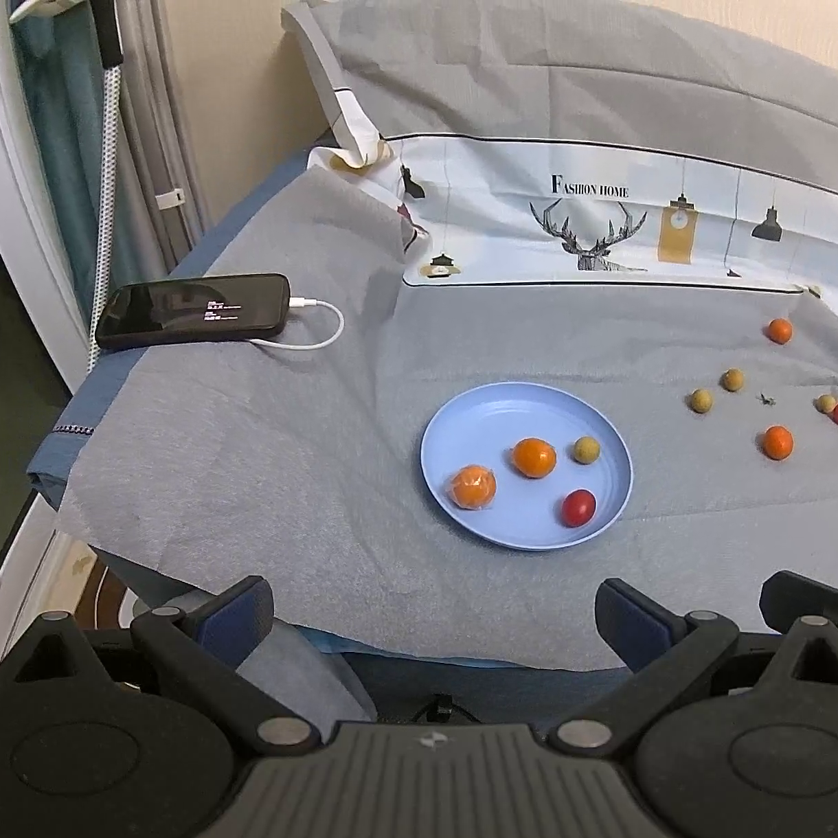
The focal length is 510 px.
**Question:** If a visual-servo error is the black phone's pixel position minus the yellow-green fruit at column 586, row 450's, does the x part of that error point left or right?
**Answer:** Left

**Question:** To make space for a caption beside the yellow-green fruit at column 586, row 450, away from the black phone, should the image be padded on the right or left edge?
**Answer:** Right

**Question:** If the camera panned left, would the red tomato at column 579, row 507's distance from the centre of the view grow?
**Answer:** Yes

